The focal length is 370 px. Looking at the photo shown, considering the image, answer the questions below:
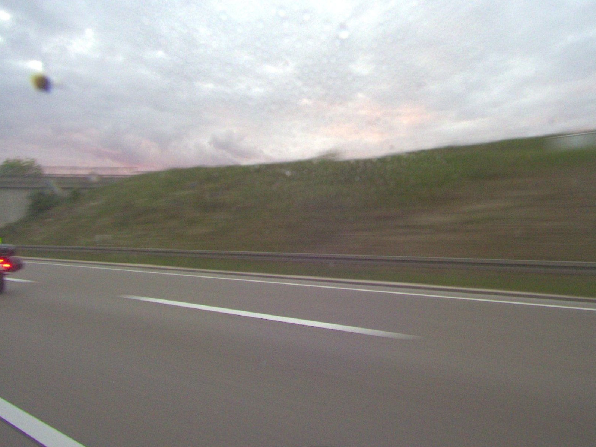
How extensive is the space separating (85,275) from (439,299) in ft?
39.1

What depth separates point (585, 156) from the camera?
15.2 meters

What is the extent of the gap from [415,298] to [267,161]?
23.1m

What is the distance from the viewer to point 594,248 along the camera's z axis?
35.8ft

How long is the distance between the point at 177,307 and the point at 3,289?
5927 millimetres

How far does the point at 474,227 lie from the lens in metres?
13.8

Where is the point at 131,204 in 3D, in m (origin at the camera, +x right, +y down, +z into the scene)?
(-13.73, -1.47, 31.14)

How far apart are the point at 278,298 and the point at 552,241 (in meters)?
9.66

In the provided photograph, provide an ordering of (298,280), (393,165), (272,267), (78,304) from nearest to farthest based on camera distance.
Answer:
(78,304) < (298,280) < (272,267) < (393,165)

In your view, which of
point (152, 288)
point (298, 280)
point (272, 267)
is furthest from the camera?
point (272, 267)

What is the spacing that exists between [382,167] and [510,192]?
298 inches

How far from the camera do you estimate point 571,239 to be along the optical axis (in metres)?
11.6

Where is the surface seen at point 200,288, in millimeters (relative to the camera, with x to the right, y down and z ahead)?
(-2577, 1682, 9893)

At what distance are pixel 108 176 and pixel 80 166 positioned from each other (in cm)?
356

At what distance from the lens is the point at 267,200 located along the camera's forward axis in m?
22.8

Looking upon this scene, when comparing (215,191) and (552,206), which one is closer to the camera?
(552,206)

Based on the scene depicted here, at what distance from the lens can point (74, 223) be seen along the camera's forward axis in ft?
106

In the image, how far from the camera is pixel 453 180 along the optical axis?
16956mm

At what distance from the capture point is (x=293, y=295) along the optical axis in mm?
8667

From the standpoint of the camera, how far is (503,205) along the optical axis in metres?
14.3

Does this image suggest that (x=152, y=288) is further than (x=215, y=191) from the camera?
No

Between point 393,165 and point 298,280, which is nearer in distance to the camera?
point 298,280

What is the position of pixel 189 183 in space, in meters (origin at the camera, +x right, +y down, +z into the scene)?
(-8.70, -3.10, 29.98)
